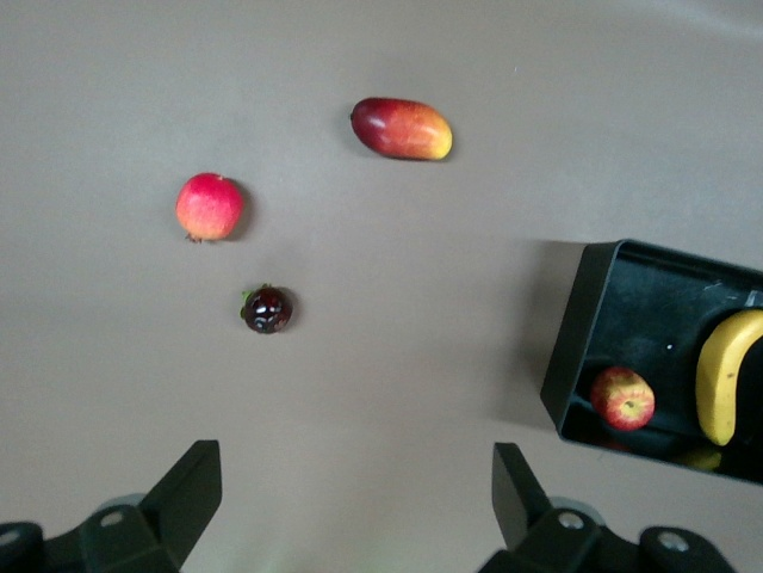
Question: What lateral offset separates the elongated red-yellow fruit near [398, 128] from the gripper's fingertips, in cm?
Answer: Right by 2.5 centimetres

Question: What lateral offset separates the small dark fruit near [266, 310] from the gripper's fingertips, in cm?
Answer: Left by 13.6 centimetres

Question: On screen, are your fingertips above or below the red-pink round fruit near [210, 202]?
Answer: Below

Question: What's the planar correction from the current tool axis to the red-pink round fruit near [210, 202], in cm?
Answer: Left by 19.2 centimetres; up by 13.2 centimetres

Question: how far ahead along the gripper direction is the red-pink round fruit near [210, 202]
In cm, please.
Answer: Roughly 37.8 centimetres

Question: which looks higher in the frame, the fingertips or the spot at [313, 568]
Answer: The fingertips

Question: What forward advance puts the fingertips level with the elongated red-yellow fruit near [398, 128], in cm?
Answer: Roughly 38.1 centimetres

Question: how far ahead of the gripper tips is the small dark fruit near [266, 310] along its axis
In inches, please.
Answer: Roughly 15.9 inches

